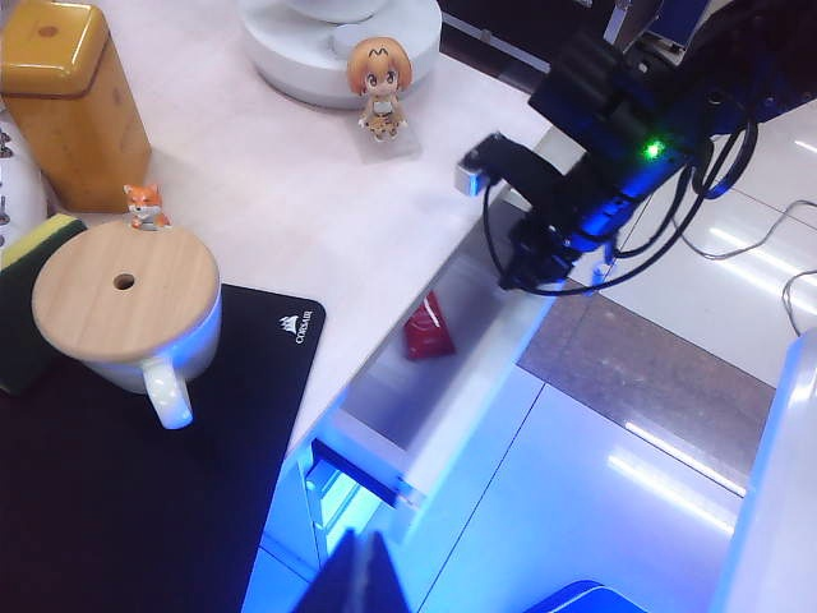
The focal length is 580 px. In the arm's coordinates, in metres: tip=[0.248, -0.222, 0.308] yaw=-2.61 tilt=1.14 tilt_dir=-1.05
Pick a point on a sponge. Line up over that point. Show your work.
Sponge: at (27, 354)
Going straight down, the gripper lands: below the picture
Gap right in the picture ≈ -0.239 m
Gap up in the picture ≈ 0.170 m
Picture right, in the arm's axes = (cos(yaw), sin(yaw)) = (cos(-2.61), sin(-2.61)) = (-0.862, -0.507)
Picture up, in the arm's axes = (-sin(yaw), cos(yaw)) = (0.507, -0.862)
Move = gap right × picture right + gap up × picture up = -0.239 × (-0.862, -0.507) + 0.170 × (0.507, -0.862) = (0.292, -0.025) m
Goal = tip + move = (0.248, -0.222) + (0.292, -0.025) = (0.540, -0.247) m
Length of the move = √(0.292² + (-0.025)²) = 0.293 m
Lined up already (within 0.02 m)? 0.293 ≥ 0.02, so no
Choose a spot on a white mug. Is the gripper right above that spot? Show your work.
White mug: at (160, 376)
Going straight down, the gripper lands: below the picture
Gap right in the picture ≈ -0.134 m
Gap up in the picture ≈ 0.138 m
Picture right, in the arm's axes = (cos(yaw), sin(yaw)) = (cos(-2.61), sin(-2.61)) = (-0.862, -0.507)
Picture up, in the arm's axes = (-sin(yaw), cos(yaw)) = (0.507, -0.862)
Move = gap right × picture right + gap up × picture up = -0.134 × (-0.862, -0.507) + 0.138 × (0.507, -0.862) = (0.185, -0.051) m
Goal = tip + move = (0.248, -0.222) + (0.185, -0.051) = (0.433, -0.273) m
Length of the move = √(0.185² + (-0.051)²) = 0.192 m
Lined up (within 0.02 m)? 0.192 ≥ 0.02, so no
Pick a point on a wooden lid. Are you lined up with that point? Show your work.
Wooden lid: at (120, 290)
Going straight down, the gripper lands: below the picture
Gap right in the picture ≈ -0.165 m
Gap up in the picture ≈ 0.185 m
Picture right, in the arm's axes = (cos(yaw), sin(yaw)) = (cos(-2.61), sin(-2.61)) = (-0.862, -0.507)
Picture up, in the arm's axes = (-sin(yaw), cos(yaw)) = (0.507, -0.862)
Move = gap right × picture right + gap up × picture up = -0.165 × (-0.862, -0.507) + 0.185 × (0.507, -0.862) = (0.236, -0.076) m
Goal = tip + move = (0.248, -0.222) + (0.236, -0.076) = (0.484, -0.298) m
Length of the move = √(0.236² + (-0.076)²) = 0.248 m
Lined up (within 0.02 m)? 0.248 ≥ 0.02, so no
